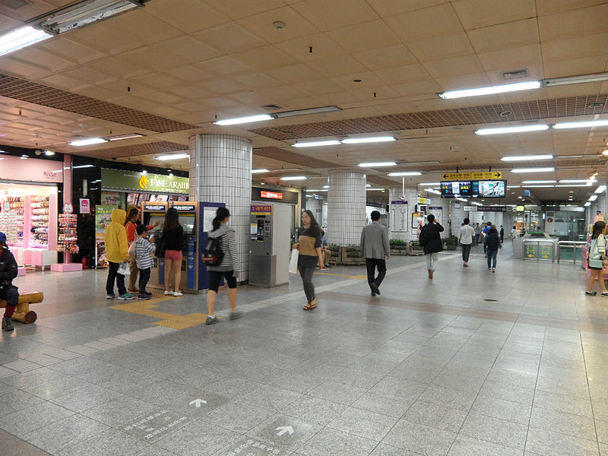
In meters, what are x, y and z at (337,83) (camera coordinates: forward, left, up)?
(5.84, -0.48, 2.06)

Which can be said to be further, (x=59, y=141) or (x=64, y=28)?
(x=59, y=141)

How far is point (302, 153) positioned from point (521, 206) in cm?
2422

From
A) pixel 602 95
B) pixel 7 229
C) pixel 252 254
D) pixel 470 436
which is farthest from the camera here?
pixel 7 229

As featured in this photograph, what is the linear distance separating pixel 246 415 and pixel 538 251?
1660 centimetres

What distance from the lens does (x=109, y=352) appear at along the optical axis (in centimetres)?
443

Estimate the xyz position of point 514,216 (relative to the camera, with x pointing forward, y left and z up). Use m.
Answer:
(48.12, -24.74, 1.29)

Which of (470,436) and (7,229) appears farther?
(7,229)

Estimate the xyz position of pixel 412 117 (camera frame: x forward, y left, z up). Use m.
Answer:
(7.57, -2.00, 2.04)

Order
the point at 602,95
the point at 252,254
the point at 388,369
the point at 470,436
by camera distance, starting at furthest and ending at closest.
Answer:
the point at 252,254
the point at 602,95
the point at 388,369
the point at 470,436

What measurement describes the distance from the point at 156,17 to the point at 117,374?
11.3 ft

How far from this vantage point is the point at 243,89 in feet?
20.2

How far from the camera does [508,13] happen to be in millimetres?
3791

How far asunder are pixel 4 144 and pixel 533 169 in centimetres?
1596

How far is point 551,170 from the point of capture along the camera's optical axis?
14102 millimetres

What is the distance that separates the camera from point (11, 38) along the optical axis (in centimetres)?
440

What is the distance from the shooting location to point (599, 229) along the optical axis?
8.20 meters

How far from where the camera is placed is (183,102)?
684 centimetres

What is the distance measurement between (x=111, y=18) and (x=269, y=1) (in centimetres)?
161

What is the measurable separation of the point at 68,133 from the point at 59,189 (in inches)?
142

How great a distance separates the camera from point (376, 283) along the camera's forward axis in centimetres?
793

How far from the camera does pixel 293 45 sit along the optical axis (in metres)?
4.64
